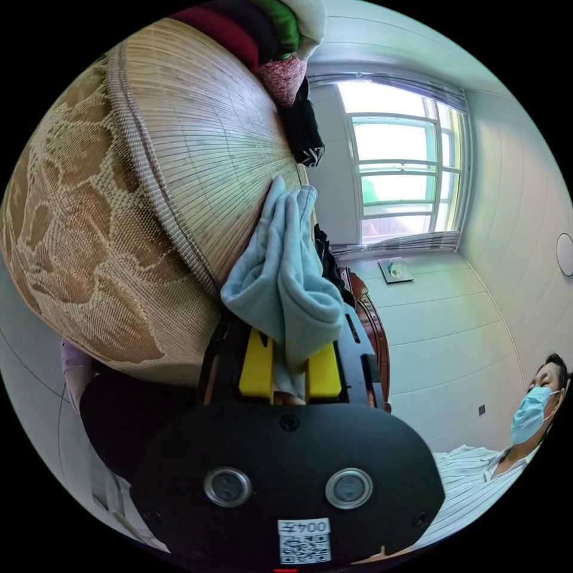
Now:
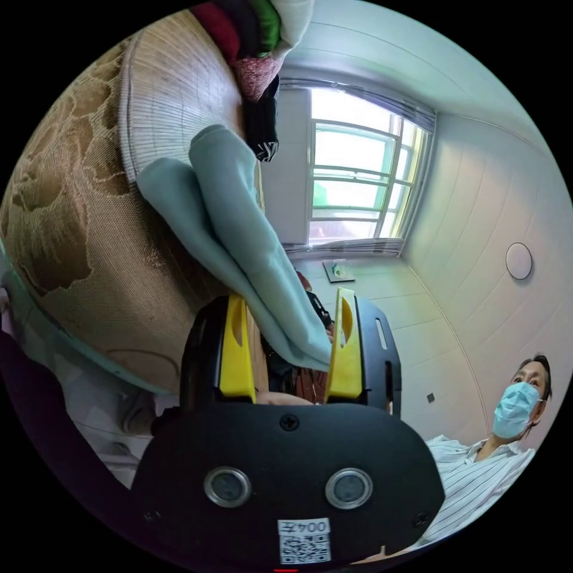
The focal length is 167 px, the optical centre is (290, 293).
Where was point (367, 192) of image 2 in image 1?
[417, 183]
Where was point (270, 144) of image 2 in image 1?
[316, 150]
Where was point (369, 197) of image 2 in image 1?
[420, 189]
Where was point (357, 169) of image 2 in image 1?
[403, 160]
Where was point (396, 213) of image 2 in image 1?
[448, 204]
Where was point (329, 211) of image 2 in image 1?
[380, 207]
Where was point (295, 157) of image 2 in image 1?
[338, 155]
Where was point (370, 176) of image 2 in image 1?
[417, 166]
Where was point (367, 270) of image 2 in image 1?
[424, 268]
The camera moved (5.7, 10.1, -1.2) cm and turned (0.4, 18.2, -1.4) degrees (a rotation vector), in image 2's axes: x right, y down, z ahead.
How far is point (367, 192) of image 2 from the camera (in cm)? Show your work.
Same point in image 1: (417, 183)
Lens distortion: too large to triangulate
Depth ≈ 369.6 cm
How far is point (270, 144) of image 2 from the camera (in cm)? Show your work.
Same point in image 1: (316, 150)
Lens distortion: too large to triangulate
Depth ≈ 91.4 cm
